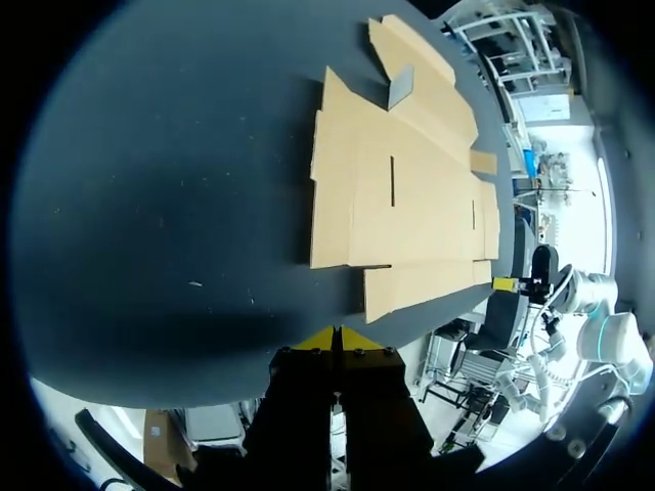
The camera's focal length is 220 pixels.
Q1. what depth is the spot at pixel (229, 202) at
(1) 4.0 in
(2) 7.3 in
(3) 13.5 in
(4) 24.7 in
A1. (1) 4.0 in

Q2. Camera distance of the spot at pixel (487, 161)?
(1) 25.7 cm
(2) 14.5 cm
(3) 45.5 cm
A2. (1) 25.7 cm

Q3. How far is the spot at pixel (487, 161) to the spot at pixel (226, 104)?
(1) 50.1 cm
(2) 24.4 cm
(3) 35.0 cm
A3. (3) 35.0 cm

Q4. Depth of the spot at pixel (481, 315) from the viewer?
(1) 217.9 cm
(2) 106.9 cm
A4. (2) 106.9 cm

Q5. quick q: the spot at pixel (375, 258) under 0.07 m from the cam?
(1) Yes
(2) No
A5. (2) No

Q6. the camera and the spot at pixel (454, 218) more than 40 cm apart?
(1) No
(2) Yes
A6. (1) No

